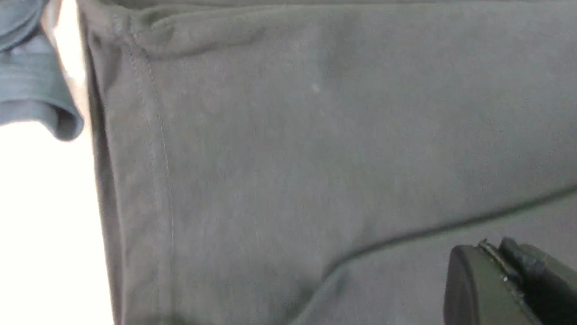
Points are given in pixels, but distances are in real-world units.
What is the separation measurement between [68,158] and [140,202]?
0.04 meters

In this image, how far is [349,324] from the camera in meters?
0.25

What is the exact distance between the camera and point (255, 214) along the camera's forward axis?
0.810ft

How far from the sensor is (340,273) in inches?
9.93

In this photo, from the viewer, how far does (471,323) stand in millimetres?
98

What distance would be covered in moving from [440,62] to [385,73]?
3.0 cm

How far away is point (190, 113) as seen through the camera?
0.790ft

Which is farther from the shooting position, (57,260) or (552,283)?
(57,260)

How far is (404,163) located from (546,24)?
109 mm

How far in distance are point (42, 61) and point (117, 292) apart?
10.9cm

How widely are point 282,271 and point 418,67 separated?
0.407 ft

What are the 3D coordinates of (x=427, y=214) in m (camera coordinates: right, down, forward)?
(0.072, 0.027, 0.259)

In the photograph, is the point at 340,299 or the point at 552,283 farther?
the point at 340,299

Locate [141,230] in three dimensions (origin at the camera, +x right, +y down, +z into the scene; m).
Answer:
(-0.068, 0.032, 0.237)

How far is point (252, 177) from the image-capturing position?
0.808ft

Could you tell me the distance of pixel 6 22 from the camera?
220 millimetres

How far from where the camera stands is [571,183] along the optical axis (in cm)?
27.2

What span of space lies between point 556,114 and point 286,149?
14.9cm

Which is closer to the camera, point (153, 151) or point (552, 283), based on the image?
point (552, 283)

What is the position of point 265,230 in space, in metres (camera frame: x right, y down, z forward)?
(-0.011, 0.033, 0.247)

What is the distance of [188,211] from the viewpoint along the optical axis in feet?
0.79
